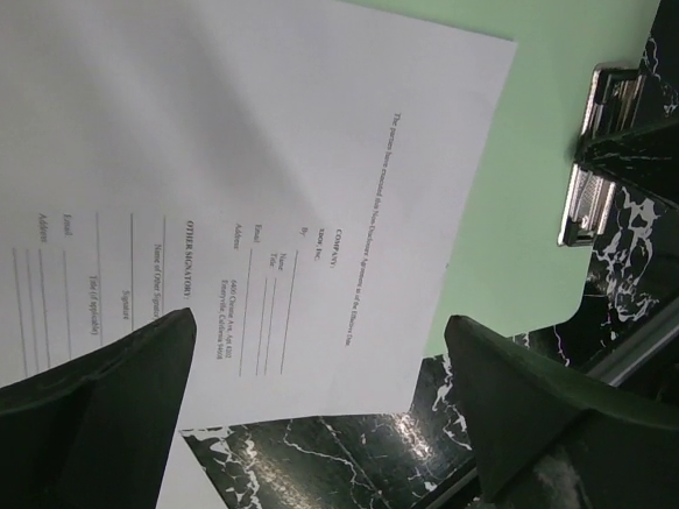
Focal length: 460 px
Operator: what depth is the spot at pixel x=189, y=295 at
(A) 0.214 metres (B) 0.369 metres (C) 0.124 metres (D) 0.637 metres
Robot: A
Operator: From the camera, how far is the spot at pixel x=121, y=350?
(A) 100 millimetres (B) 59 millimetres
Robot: A
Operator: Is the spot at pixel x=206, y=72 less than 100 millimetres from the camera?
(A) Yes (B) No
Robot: B
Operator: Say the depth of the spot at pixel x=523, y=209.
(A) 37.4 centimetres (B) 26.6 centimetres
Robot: B
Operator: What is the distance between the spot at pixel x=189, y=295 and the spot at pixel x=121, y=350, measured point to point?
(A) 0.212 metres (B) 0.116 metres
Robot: B
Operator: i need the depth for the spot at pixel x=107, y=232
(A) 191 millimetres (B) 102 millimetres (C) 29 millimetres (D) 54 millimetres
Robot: A
